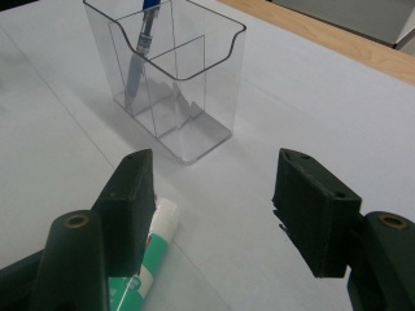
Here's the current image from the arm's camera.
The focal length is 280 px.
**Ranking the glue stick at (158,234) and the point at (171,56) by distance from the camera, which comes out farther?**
The point at (171,56), I'd say.

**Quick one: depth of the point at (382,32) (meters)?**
Looks like 1.45 meters.

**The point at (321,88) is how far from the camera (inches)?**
12 inches, roughly.

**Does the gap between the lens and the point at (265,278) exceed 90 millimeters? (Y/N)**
Y

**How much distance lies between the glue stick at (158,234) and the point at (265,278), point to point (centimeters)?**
Somewhere around 7 centimeters.

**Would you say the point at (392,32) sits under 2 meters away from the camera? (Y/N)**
Y

